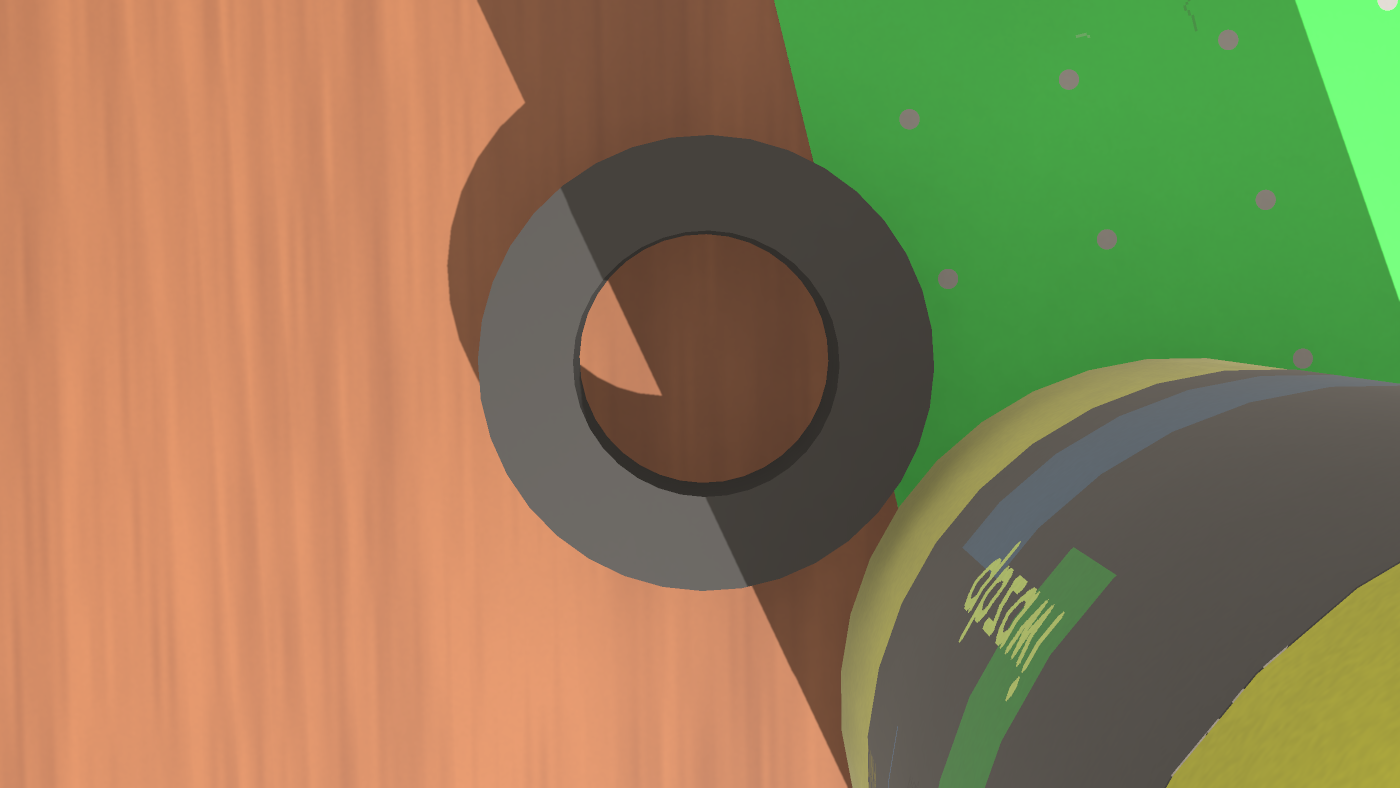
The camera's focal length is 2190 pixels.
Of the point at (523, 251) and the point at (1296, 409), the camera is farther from the point at (523, 251).
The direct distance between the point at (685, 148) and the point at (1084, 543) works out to 0.093 m.
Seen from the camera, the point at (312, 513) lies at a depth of 0.282 m.
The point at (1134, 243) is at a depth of 0.282 m.
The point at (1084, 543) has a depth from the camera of 0.186 m.
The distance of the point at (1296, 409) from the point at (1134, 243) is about 0.094 m.
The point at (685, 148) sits 0.261 m from the camera.
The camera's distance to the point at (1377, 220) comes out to 0.282 m.
